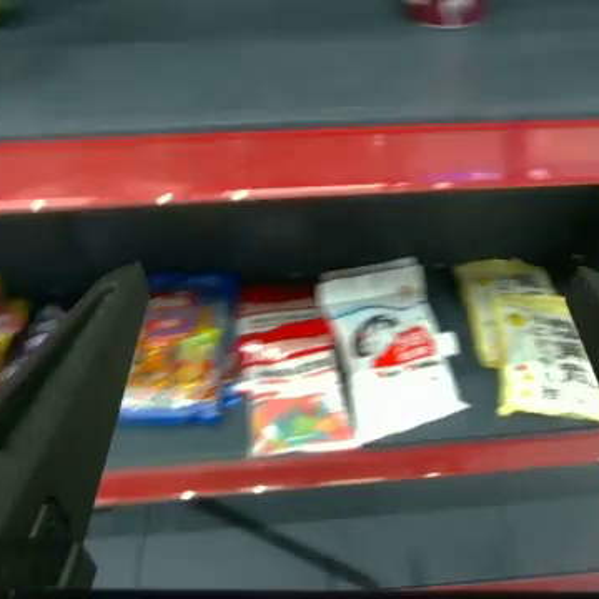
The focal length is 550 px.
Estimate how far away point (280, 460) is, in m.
0.620
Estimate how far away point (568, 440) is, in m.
0.650
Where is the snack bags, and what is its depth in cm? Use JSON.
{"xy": [370, 360], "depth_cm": 66.3}
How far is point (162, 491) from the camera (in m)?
0.621
